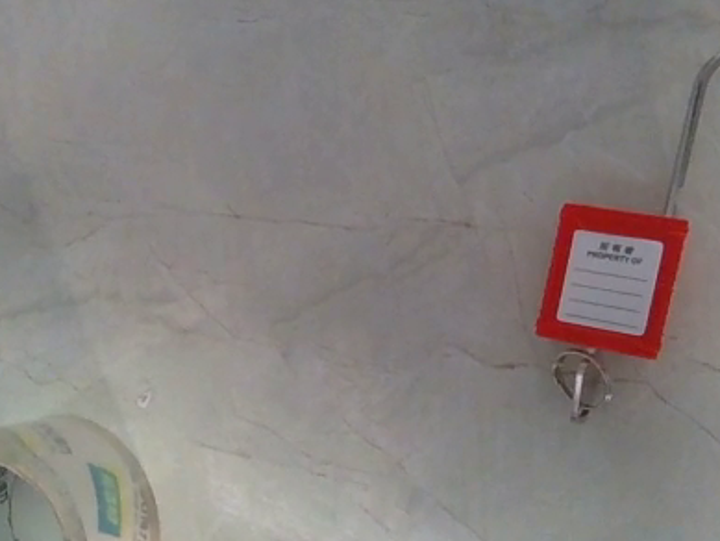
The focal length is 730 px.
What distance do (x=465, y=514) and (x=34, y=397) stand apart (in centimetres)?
21.0

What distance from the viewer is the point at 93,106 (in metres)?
0.331

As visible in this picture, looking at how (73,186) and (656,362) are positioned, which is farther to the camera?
(73,186)

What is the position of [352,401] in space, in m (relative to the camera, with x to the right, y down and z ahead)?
(-0.003, 0.052, 0.286)

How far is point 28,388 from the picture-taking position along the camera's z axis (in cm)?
33.7

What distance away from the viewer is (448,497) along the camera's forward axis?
0.273 metres

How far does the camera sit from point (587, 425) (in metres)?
0.259

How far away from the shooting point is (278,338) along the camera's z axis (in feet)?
0.976

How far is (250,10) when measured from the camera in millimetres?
307

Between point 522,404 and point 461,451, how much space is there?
0.029 m

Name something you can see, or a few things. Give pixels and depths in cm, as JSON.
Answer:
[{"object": "red padlock", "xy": [613, 278], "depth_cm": 24.0}, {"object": "tape roll", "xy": [37, 528], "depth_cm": 32.9}]

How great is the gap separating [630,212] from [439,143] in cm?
7.5

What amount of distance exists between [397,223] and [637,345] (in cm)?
9.8

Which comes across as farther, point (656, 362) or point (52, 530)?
point (52, 530)

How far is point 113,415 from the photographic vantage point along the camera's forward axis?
1.053 feet

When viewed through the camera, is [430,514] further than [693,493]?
Yes

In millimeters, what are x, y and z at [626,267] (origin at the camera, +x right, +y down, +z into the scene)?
(84, 0, 239)

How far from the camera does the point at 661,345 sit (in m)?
0.253
